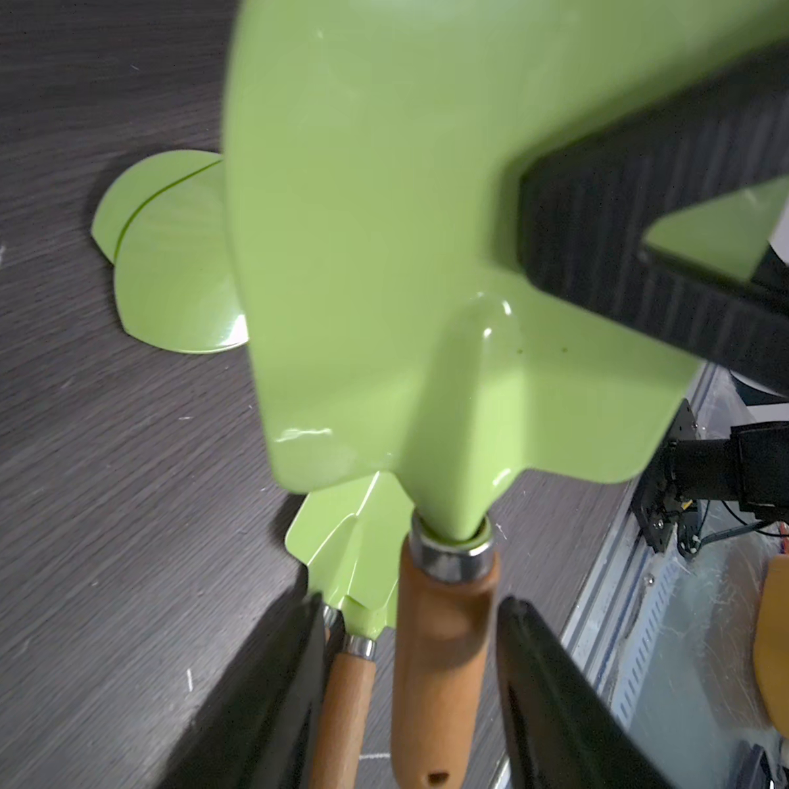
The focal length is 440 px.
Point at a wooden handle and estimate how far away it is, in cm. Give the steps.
Position in the image: (424, 634)
Endpoints: (394, 663), (483, 676)
Size in the image = √((483 − 394)² + (676 − 663)²) = 90 px
True size ≈ 1.7 cm
Depth = focal length × true size ÷ size in the image = 440 × 1.7 ÷ 90 = 8.3 cm
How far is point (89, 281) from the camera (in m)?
0.185
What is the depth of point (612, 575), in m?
0.411
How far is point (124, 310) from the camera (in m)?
0.184
